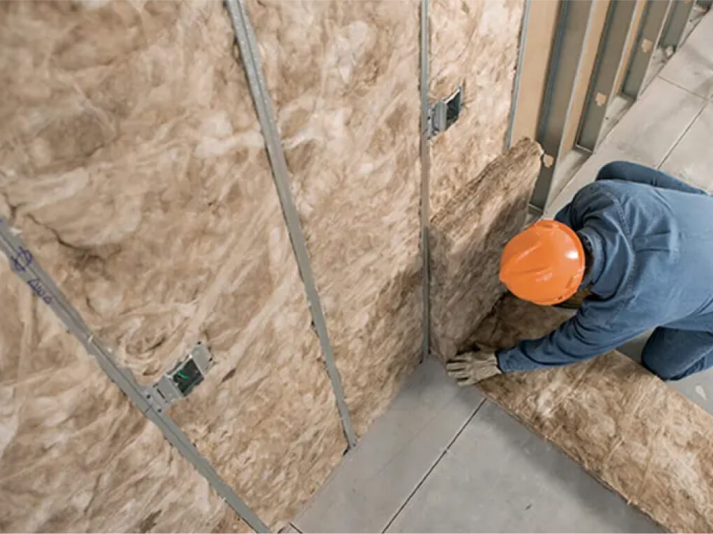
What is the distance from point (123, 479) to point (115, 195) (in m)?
0.93

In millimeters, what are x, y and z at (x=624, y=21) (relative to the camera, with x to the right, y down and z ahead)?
(1352, -1240, 3154)

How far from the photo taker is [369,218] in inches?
83.8

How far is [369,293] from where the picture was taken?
7.96 feet

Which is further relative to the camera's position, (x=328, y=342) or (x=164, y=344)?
(x=328, y=342)

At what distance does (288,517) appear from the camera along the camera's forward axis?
302 cm

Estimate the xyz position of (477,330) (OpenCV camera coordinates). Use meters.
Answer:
(0.64, 0.34, 3.37)

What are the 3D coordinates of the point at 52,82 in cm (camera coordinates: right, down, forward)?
(-49, -30, 107)

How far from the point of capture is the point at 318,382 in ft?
8.21

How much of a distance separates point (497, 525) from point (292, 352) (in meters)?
1.51

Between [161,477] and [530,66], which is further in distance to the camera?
[530,66]

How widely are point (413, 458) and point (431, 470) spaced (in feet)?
0.34

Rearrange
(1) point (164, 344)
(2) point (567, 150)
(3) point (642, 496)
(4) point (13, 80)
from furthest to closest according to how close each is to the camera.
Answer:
(2) point (567, 150) → (3) point (642, 496) → (1) point (164, 344) → (4) point (13, 80)

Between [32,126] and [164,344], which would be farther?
[164,344]

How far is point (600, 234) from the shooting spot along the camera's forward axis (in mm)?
2361

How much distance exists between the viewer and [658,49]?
15.0 feet

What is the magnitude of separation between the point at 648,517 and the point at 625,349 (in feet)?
3.08

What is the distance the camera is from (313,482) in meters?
3.04

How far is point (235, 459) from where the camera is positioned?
89.6 inches

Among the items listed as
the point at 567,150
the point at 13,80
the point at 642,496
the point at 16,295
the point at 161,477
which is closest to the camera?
the point at 13,80

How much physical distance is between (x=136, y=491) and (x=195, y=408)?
0.29m

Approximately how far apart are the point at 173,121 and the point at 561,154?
2822 millimetres

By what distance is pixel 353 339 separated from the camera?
8.31ft
